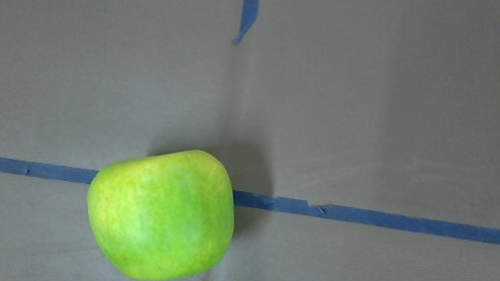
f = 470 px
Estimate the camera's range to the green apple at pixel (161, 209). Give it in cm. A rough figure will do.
Around 26 cm.

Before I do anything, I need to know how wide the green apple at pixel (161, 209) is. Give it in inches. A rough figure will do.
Just about 3 in.

